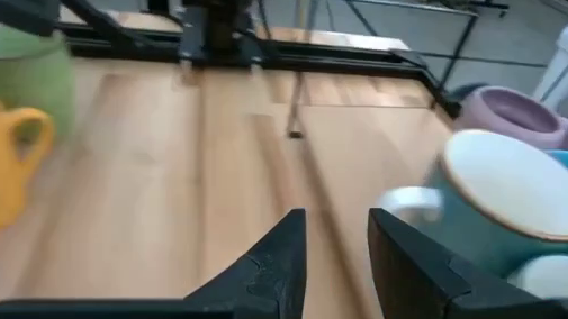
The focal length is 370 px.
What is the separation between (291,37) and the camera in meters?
0.703

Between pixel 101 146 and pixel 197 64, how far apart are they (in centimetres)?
21.6

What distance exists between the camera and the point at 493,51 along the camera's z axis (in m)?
3.187

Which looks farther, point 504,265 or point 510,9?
point 510,9

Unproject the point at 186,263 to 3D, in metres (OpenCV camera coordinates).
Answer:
(-0.086, 0.092, 0.326)

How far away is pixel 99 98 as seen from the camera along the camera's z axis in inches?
19.20

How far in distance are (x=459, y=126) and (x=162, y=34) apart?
1.613 ft

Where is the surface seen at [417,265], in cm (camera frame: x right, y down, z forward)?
(2.6, 2.1, 7.0)

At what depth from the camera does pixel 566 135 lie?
29.9cm

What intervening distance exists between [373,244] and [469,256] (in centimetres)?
14.1

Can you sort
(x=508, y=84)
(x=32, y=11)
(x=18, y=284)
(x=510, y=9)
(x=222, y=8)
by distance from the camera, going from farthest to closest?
1. (x=510, y=9)
2. (x=508, y=84)
3. (x=222, y=8)
4. (x=18, y=284)
5. (x=32, y=11)

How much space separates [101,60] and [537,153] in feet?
1.859

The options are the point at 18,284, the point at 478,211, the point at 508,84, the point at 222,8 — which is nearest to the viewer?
the point at 478,211

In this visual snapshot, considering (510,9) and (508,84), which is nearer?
(508,84)

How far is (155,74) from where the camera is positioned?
548 millimetres

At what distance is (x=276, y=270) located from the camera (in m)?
0.068

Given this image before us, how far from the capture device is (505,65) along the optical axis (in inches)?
116.90

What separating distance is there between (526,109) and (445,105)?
0.255 meters

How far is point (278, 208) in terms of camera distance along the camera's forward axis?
1.272 ft

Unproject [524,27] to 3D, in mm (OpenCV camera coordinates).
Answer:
(2718, -1493, 3891)

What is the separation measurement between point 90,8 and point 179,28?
16.5 cm

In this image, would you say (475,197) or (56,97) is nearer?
(475,197)

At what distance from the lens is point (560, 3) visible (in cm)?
459.9
